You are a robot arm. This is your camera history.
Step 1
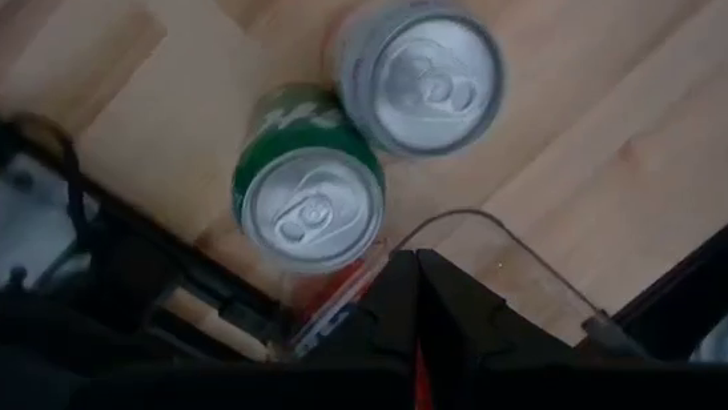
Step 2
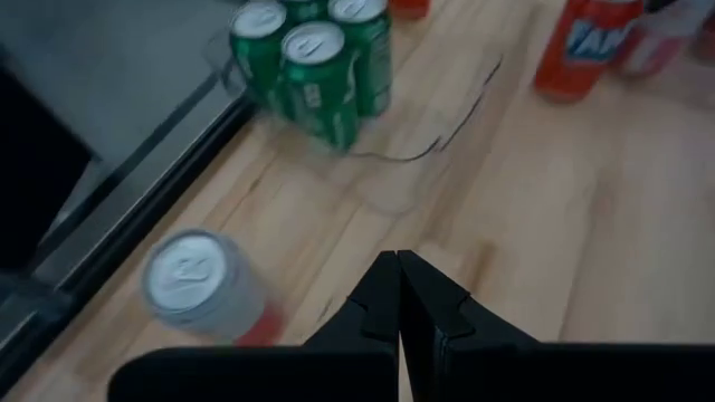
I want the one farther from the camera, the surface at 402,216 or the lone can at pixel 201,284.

The surface at 402,216

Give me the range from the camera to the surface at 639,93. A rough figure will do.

0.42 m

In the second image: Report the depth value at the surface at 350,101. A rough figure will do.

0.34 m

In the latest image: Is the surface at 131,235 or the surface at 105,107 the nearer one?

The surface at 131,235

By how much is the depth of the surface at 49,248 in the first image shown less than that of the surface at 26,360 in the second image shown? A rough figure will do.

0.05 m

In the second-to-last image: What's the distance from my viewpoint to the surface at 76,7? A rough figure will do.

0.23 m

